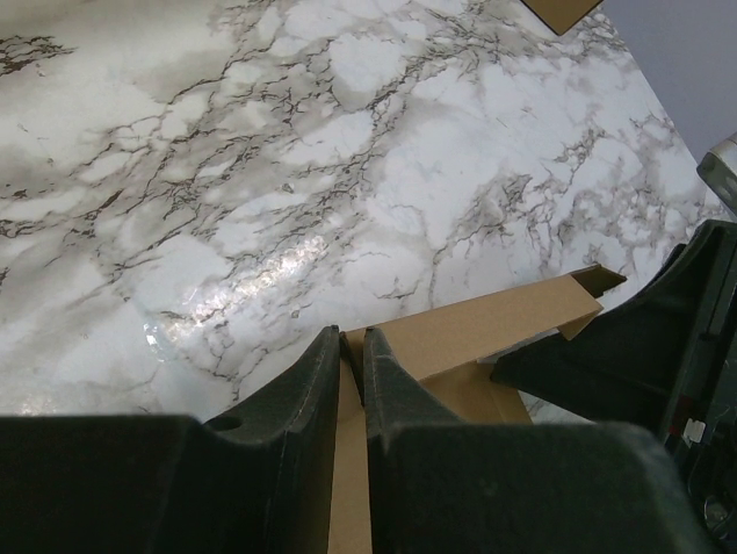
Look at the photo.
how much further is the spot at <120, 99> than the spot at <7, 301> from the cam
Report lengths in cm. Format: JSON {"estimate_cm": 4.4}
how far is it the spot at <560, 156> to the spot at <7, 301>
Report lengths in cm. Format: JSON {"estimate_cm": 38.9}
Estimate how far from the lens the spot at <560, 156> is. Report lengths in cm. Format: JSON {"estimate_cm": 38.9}
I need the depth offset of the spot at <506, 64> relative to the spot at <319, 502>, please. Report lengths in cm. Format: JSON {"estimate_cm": 29.6}
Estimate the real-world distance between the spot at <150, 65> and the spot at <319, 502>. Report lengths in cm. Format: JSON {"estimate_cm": 23.0}
